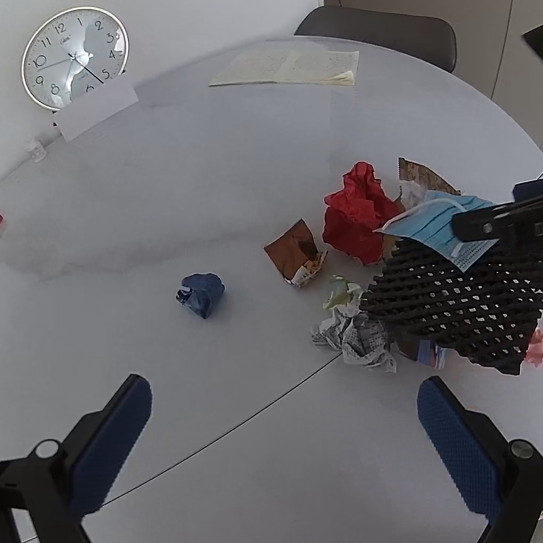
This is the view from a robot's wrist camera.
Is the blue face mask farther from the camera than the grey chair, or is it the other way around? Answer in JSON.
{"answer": "grey chair"}
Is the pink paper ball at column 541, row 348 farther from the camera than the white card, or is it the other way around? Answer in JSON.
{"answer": "white card"}
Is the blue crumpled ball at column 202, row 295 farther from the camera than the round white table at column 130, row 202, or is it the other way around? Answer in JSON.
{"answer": "round white table"}
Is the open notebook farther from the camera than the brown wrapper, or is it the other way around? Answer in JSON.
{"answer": "open notebook"}
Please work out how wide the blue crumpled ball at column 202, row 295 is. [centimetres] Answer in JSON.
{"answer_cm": 4.1}
